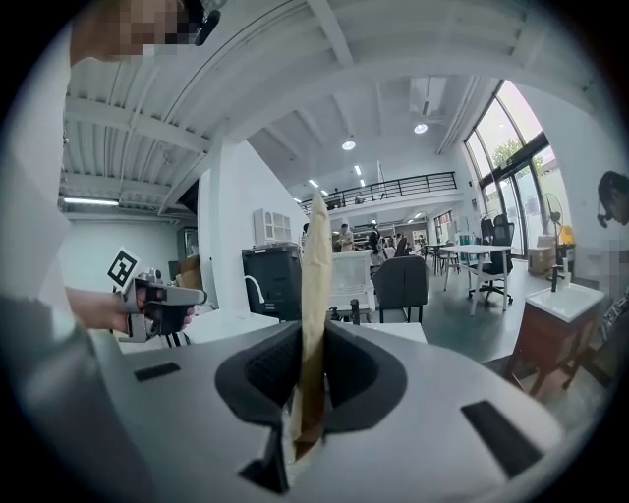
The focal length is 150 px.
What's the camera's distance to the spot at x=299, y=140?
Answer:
16.5 ft
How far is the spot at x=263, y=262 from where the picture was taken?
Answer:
4.7 ft
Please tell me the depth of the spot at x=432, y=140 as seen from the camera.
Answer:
13.3 ft
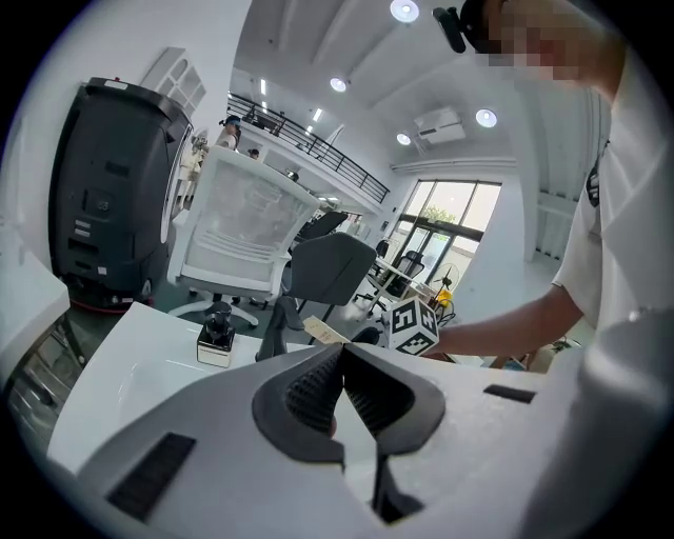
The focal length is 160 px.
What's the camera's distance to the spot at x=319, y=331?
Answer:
0.9 ft
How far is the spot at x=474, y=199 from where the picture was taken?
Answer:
11.4 ft
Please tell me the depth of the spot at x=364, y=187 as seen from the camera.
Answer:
18.5 ft
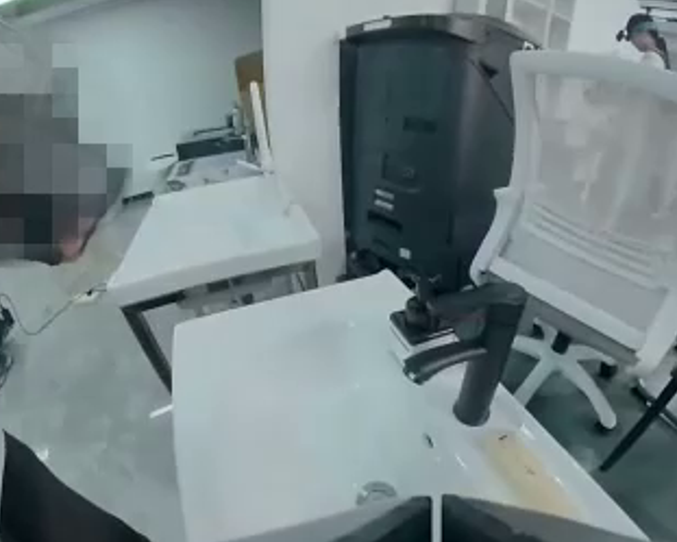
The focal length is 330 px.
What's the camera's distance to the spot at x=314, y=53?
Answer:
3.7 ft
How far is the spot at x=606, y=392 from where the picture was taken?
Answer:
2.6 ft
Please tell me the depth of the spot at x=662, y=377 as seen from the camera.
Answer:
2.5 ft
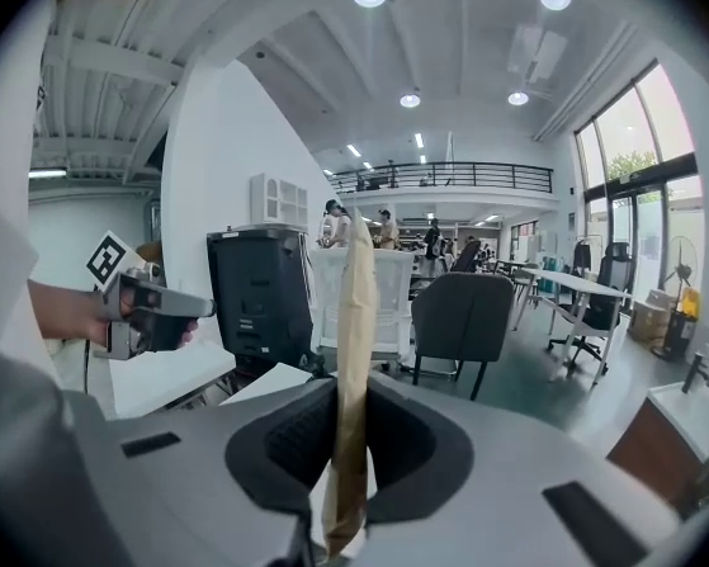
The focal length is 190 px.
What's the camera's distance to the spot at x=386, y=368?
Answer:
4.4 ft
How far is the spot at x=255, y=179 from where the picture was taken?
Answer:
7.1 ft
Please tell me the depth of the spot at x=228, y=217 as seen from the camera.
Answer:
6.4 ft
